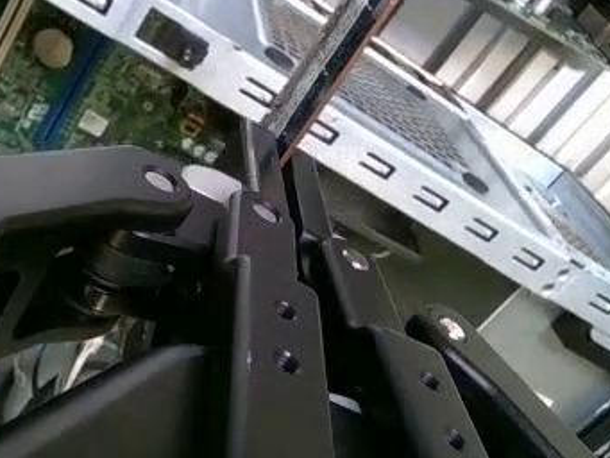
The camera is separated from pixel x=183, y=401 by 7.9 cm.
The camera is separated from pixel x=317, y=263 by 12.6 cm.
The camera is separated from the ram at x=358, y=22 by 14.0 cm.
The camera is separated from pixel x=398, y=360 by 9.7 cm.
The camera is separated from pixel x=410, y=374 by 9.5 cm.
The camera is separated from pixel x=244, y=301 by 9.1 cm.
